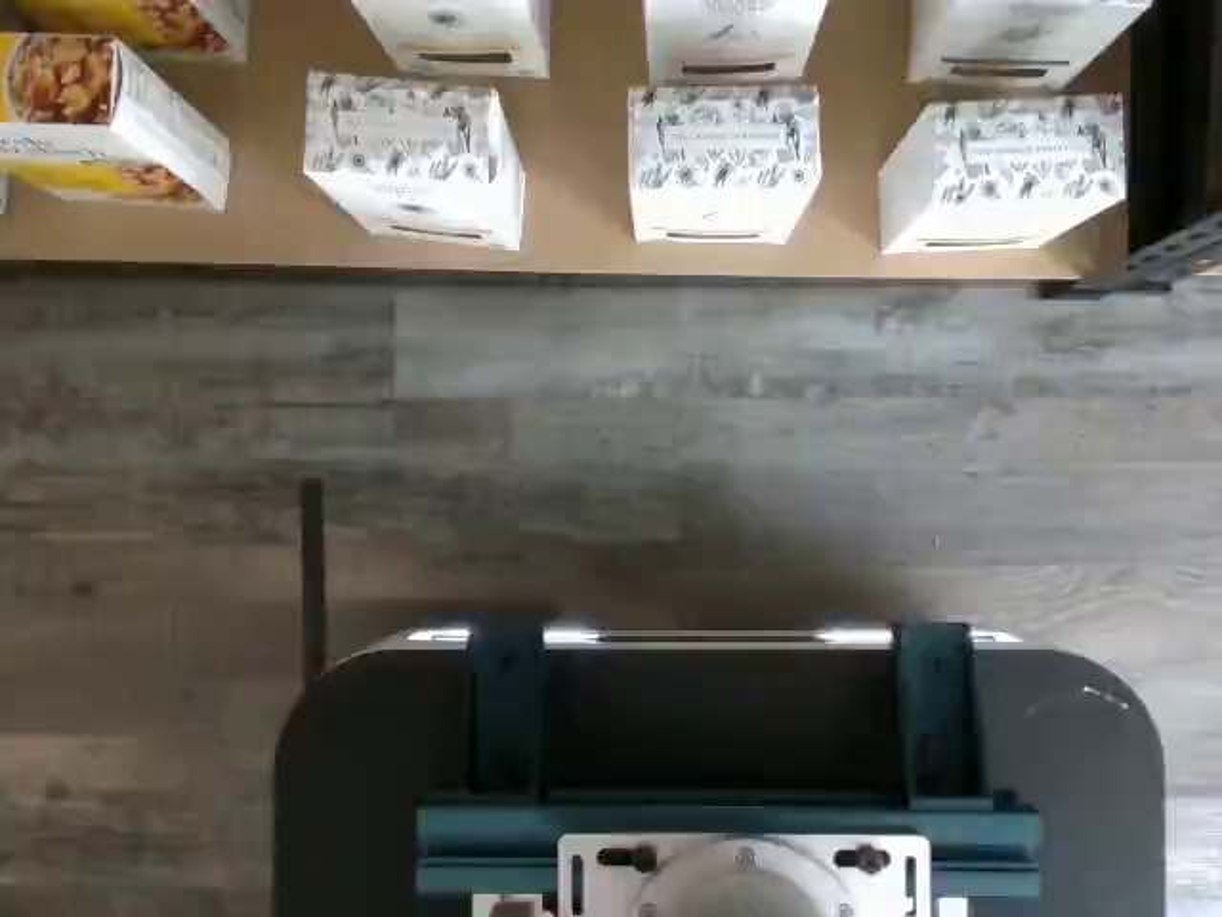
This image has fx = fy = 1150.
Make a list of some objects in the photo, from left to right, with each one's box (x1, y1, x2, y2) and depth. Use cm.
1. yellow cereal box: [0, 32, 229, 210]; 72.6 cm
2. white floral box: [304, 71, 525, 250]; 73.9 cm
3. white floral box: [628, 86, 821, 245]; 73.7 cm
4. white floral box: [880, 96, 1127, 252]; 72.8 cm

